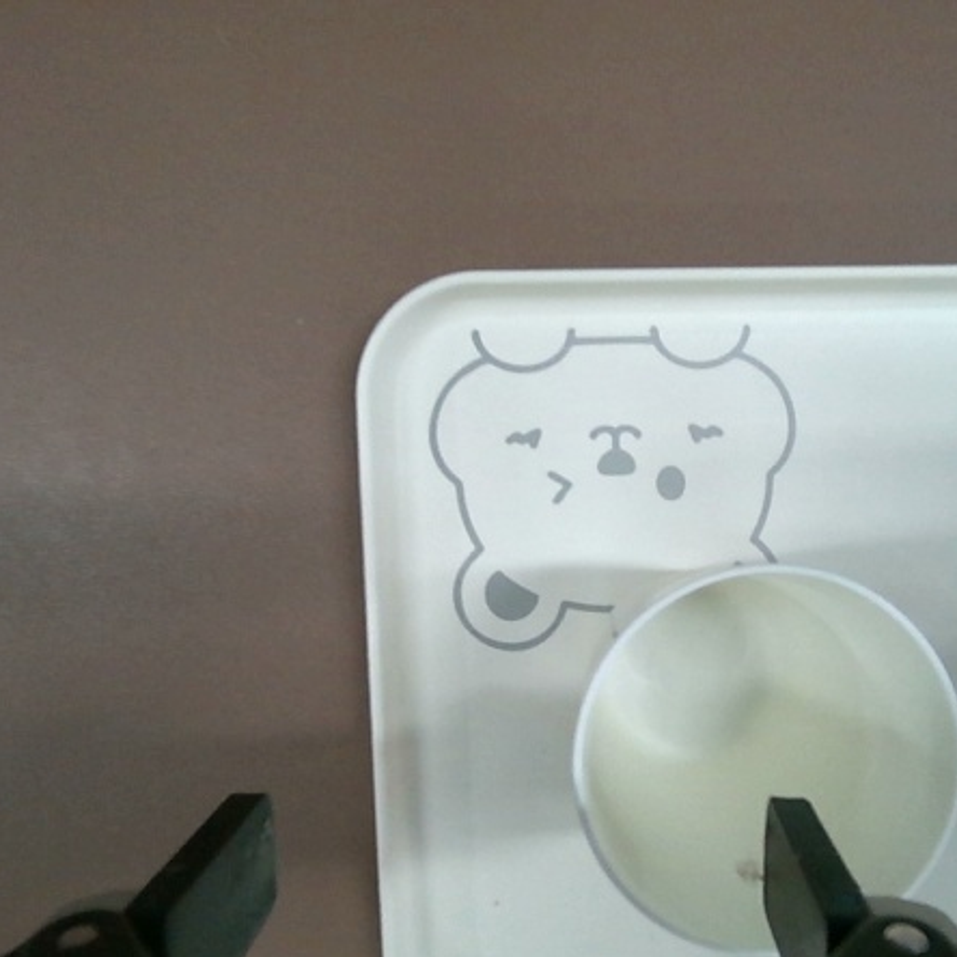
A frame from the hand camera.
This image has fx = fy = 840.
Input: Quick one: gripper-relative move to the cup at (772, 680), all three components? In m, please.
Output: 0.068 meters to the right; 0.012 meters up; 0.077 meters forward.
